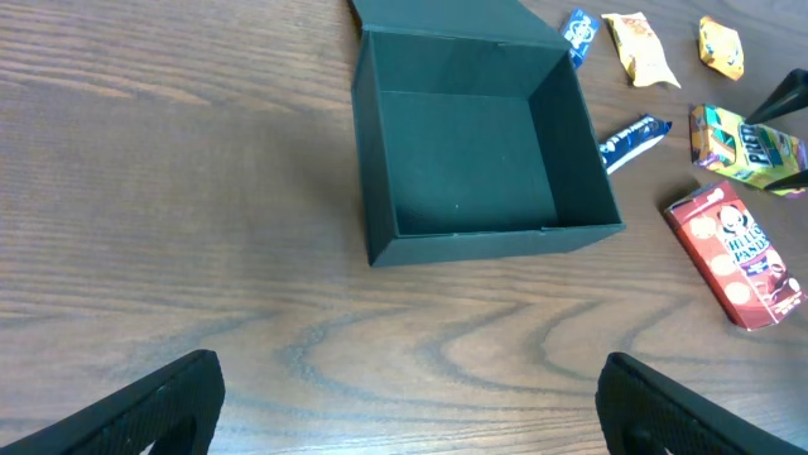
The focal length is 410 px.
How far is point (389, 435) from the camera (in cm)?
31.2
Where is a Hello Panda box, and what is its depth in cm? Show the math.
Location: (736, 258)
Edge pixels: (694, 192), (778, 321)
Size in the image = √((778 - 694)² + (321 - 192)²) = 154 px
True size ≈ 14.7 cm
Depth = focal length · true size / size in the image = 410 · 14.7 / 154 = 39.1 cm
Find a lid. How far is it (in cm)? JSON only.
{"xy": [484, 19], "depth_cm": 39.3}
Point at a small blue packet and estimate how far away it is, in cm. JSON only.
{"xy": [638, 138], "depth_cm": 45.0}
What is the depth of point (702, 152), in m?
0.487
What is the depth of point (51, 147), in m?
0.316
